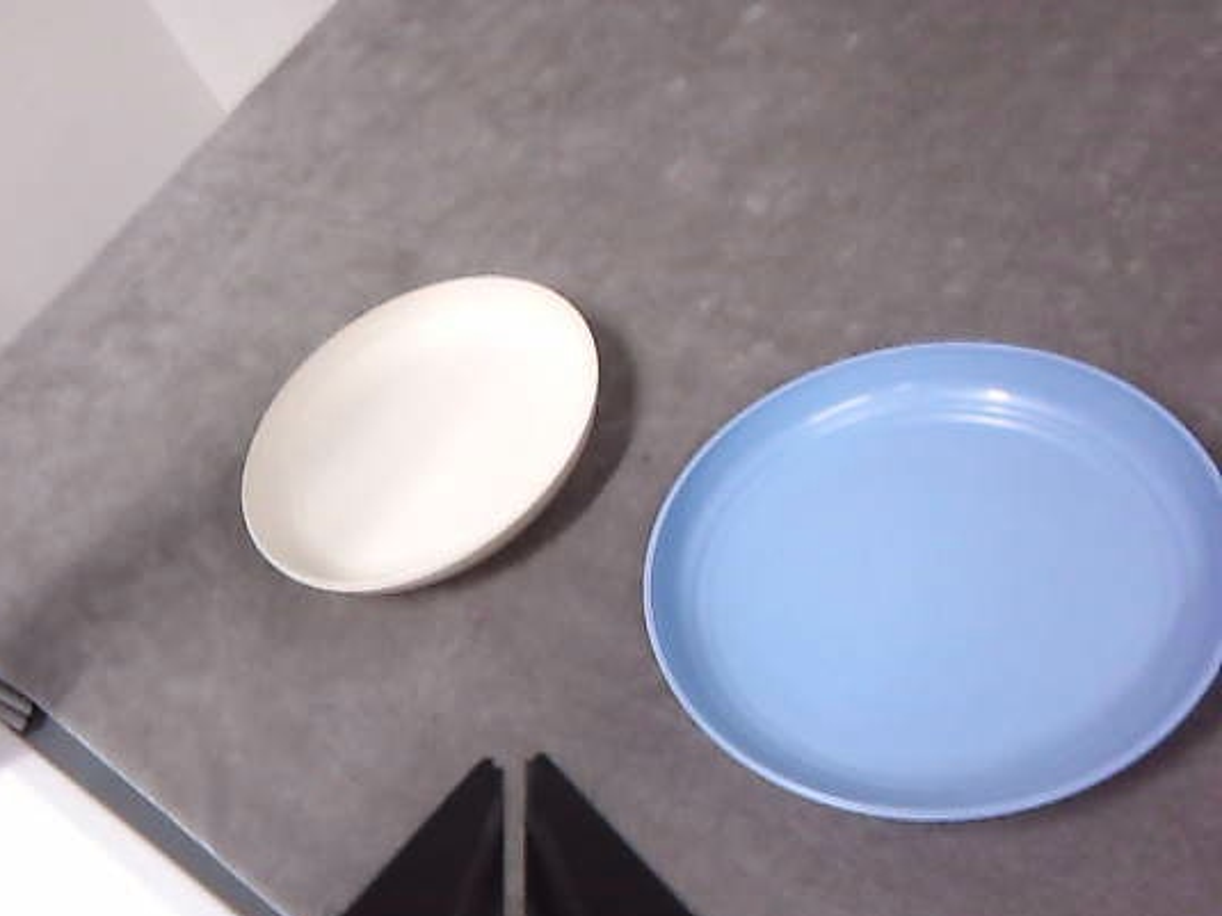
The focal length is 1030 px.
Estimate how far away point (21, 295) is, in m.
1.38
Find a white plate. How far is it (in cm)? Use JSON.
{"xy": [425, 432], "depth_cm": 54.2}
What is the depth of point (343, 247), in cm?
67.4
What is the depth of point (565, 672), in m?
0.43
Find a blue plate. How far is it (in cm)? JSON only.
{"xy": [935, 574], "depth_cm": 38.5}
